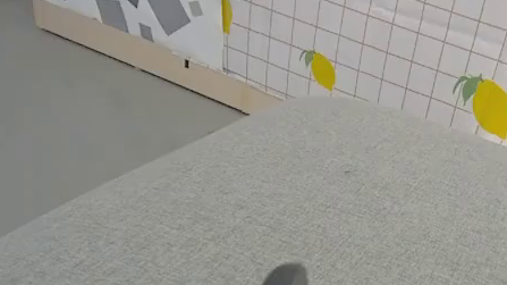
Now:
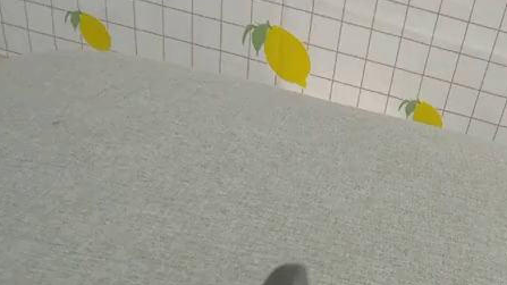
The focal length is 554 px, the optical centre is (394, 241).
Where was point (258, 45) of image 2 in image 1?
[466, 96]
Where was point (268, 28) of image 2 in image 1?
[479, 81]
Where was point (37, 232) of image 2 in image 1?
[346, 277]
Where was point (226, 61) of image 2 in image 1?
[433, 108]
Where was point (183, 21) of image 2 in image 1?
[402, 67]
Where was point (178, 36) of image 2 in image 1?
[395, 80]
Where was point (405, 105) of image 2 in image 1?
out of view
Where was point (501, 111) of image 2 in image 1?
out of view
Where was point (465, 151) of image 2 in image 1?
out of view
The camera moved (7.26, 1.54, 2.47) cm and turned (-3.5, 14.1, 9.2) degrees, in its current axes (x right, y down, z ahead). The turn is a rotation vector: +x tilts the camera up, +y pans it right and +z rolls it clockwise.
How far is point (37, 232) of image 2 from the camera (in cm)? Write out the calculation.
Match in image 1: (346, 277)
Lens distortion: small
Without the rotation = (346, 277) rotated by (3.5, -14.1, -9.2) degrees = (208, 263)
Disparity in x = 208 - 37 = 171 px
Pixels from centre = 208 - 394 = -186 px
Depth = (focal length * move right - pixels from centre * move ahead) / disparity = (554 * 7.26 - (-186) * 2.47) / 171 = (4022.04 - (-459.42)) / 171 = 4481.46 / 171 = 26.2 cm
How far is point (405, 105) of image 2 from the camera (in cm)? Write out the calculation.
Match in image 1: out of view, so can't triangulate
Depth: about 94.8 cm
